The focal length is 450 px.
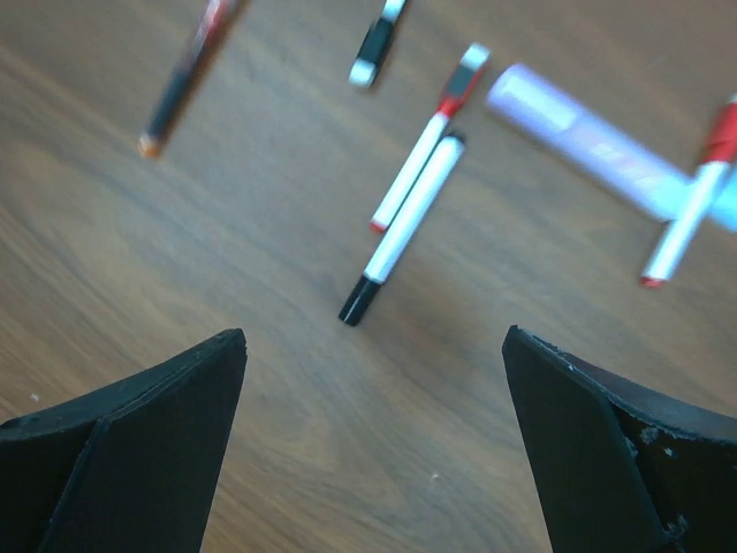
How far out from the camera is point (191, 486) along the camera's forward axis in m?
0.11

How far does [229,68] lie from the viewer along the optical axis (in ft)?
0.87

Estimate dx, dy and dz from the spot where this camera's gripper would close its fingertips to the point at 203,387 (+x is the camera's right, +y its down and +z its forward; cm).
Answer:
(-4.2, 0.8, -3.6)

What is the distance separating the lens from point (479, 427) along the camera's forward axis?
0.858ft

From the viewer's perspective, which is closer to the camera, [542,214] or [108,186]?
[542,214]

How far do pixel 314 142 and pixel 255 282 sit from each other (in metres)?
0.09

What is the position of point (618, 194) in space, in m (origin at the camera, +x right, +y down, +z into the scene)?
(0.132, -0.049, 0.247)

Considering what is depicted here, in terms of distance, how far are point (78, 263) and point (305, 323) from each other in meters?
0.15

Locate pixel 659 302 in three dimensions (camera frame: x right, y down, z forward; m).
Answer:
(0.156, 0.010, 0.248)

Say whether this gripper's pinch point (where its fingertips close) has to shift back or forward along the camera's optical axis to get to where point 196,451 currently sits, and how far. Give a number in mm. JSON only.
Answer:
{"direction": "back", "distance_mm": 40}

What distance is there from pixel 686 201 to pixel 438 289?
0.453 feet

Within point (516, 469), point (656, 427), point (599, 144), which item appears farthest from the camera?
point (516, 469)

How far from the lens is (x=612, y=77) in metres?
0.24

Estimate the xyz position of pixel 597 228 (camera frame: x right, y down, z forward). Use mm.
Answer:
(121, -30, 249)

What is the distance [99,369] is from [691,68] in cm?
38.6

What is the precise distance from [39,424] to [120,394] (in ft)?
0.06

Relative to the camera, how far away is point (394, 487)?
26.8cm

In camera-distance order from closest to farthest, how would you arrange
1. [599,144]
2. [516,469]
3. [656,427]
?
1. [656,427]
2. [599,144]
3. [516,469]

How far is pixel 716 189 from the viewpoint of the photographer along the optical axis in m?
0.23

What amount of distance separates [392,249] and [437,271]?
0.095 feet

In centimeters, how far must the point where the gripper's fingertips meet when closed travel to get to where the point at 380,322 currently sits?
11.5

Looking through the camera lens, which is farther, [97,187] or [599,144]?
[97,187]

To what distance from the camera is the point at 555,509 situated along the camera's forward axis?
107mm

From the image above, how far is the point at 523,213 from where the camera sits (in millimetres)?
253

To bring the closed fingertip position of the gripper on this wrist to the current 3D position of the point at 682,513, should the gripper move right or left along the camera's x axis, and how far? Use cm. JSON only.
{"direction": "right", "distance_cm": 4.5}

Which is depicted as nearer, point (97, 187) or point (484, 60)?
point (484, 60)

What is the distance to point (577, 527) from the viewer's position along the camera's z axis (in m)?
0.10
